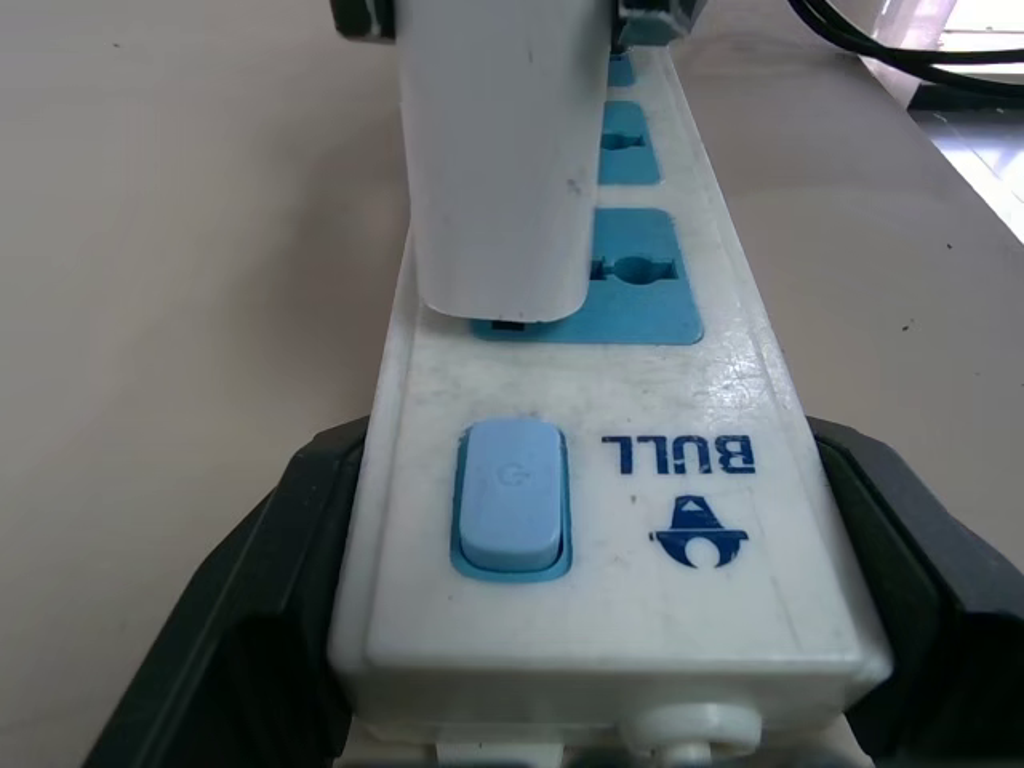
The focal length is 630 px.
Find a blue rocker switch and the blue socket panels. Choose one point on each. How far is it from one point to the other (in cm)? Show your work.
Blue rocker switch: at (512, 500), depth ~ 6.9 cm
Blue socket panels: at (647, 274), depth ~ 10.2 cm
Gap across the image ~ 3.7 cm
Depth gap = 10.2 - 6.9 = 3.3 cm
Total distance = sqrt(gap across the image**2 + depth gap**2) = sqrt(3.7**2 + 3.3**2) = 5.0 cm
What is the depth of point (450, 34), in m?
0.060
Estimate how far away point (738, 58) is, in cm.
23.1
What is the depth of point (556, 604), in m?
0.065
